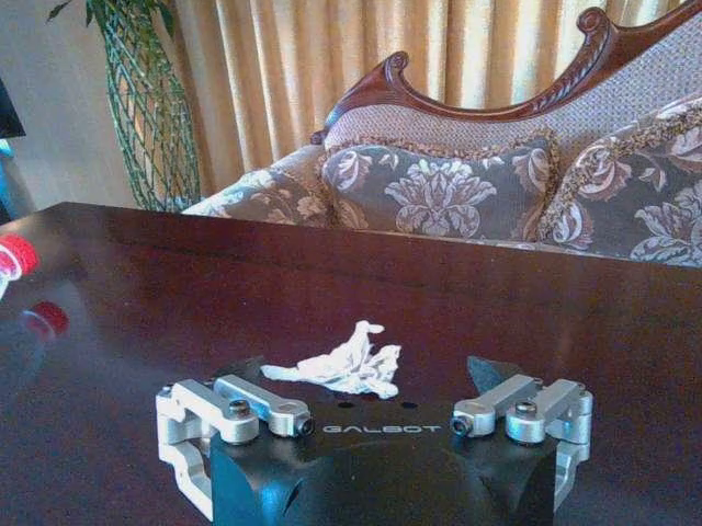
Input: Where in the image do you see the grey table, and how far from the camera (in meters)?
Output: I don't see a grey table.
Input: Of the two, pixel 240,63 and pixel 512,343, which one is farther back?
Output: Pixel 240,63 is deeper.
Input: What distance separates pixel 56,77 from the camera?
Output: Roughly 2.154 meters from the viewpoint.
